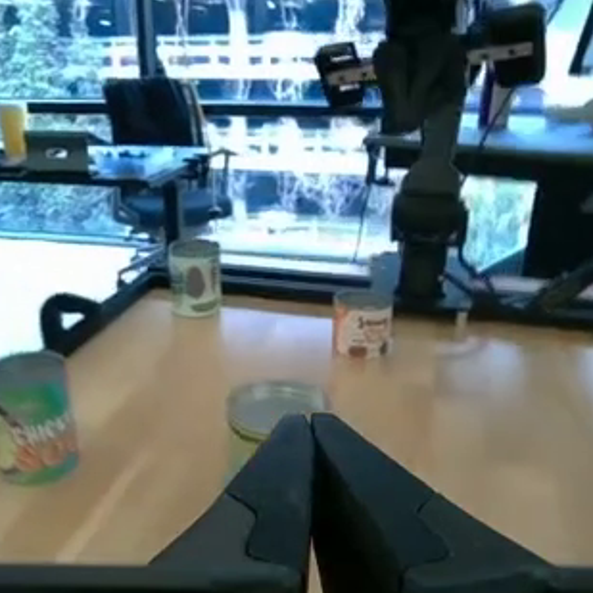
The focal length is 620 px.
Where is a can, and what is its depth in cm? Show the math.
Position in the image: (361, 306)
Endpoints: (362, 290), (362, 357)
Apparent span = 357 - 290 = 67 px
Physical span: about 7.4 cm
Depth = focal length * physical span / apparent span = 620 * 7.4 / 67 = 68.5 cm
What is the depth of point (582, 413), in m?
0.572
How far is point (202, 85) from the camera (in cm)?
319.8
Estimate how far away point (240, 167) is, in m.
3.322
